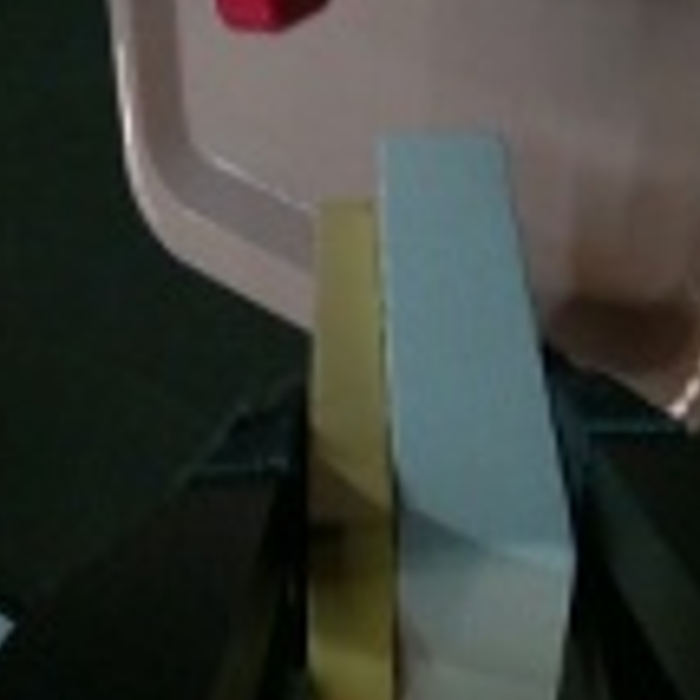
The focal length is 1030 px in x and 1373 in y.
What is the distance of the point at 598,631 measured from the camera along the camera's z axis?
0.394 feet

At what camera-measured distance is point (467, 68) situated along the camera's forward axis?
0.230 metres

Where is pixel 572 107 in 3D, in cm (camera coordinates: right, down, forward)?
(4.8, -3.9, 22.1)

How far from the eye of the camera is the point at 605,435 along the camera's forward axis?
116 mm

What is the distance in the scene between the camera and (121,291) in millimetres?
318

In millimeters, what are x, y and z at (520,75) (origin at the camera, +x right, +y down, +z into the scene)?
(37, -45, 224)

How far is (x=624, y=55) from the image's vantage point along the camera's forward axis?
0.209 metres

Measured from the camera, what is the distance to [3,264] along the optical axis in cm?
34.1

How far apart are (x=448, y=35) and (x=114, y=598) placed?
16.2 cm

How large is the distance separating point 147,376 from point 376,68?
12.3 centimetres

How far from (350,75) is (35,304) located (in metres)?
0.145

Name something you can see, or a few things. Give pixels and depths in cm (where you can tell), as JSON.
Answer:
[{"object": "salmon-pink plate", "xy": [664, 88], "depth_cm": 20.8}, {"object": "egg sushi", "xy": [435, 435]}]

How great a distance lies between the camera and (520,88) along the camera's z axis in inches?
8.87

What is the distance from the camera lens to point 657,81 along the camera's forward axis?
0.683ft
